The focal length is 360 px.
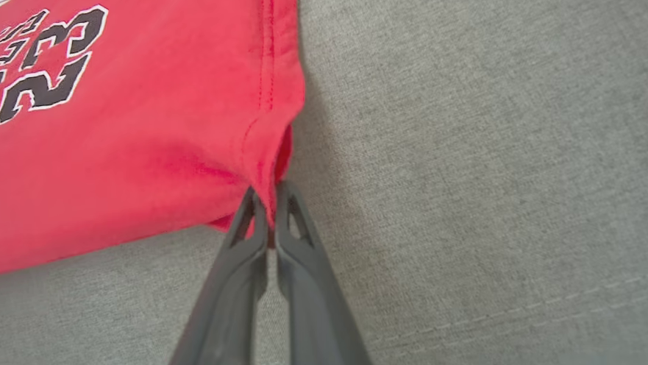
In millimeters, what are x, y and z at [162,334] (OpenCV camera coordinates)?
(-74, 70, 158)

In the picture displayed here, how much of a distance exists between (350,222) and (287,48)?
89 millimetres

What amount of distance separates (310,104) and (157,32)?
0.102 metres

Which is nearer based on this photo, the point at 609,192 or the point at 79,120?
the point at 609,192

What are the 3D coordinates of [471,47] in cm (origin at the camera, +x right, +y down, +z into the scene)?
(5.8, -5.3, 14.8)

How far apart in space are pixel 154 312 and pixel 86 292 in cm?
4.3

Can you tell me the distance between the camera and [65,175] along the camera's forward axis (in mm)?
174

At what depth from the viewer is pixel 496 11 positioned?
0.149 meters

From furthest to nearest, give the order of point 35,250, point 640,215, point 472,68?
point 35,250 → point 472,68 → point 640,215

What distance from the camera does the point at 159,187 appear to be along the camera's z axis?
6.23 inches

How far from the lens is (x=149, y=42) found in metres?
0.189

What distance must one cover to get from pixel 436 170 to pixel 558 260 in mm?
49

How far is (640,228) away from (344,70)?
119 millimetres

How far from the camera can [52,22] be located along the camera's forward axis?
9.71 inches

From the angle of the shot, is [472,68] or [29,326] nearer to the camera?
[472,68]

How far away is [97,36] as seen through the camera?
0.217 metres

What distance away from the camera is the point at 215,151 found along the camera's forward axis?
0.144 m

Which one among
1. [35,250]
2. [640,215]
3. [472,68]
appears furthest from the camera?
[35,250]

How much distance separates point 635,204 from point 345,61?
4.57 inches

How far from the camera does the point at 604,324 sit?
0.400 ft

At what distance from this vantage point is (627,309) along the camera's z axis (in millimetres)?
120

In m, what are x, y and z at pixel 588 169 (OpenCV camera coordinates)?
(0.087, -0.004, 0.127)

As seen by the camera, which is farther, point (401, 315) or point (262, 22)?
point (262, 22)
